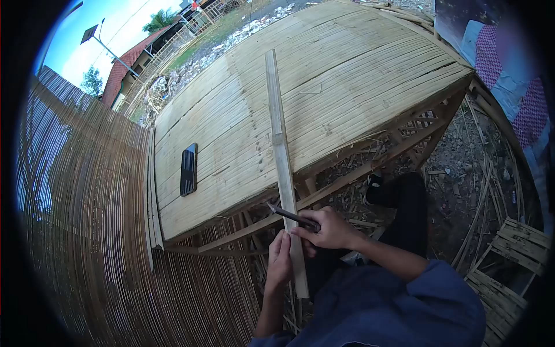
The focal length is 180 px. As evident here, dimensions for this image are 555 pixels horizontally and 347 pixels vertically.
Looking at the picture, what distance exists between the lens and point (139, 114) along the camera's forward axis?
4.547m

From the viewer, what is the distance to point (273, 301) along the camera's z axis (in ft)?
0.985

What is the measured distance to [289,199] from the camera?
342 millimetres

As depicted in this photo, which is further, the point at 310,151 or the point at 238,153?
the point at 238,153

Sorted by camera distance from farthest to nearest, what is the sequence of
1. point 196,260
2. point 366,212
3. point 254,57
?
point 366,212, point 196,260, point 254,57

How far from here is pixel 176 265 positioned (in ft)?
2.004

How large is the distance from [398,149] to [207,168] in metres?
0.585

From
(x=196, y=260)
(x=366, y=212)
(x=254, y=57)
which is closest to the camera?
(x=254, y=57)

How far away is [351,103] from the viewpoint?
0.341m

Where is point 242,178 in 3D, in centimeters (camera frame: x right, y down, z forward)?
(-10.7, 1.5, 39.8)

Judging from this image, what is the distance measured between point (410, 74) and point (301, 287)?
551 mm

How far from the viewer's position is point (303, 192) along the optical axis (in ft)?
1.859

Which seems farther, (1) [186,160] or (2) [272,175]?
(1) [186,160]

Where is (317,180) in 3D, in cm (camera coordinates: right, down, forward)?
(20.1, 5.8, 124.8)

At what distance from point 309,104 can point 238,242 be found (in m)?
1.013

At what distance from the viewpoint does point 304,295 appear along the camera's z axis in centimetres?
33.5

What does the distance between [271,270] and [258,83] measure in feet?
1.678

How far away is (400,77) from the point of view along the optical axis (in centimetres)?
30.4

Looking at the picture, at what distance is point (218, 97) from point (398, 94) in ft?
1.869

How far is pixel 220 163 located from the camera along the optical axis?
0.452 metres

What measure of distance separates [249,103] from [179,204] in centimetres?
38.7

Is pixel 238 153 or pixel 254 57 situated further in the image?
pixel 254 57

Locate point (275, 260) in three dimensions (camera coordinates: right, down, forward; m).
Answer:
(-0.026, 0.167, 0.307)
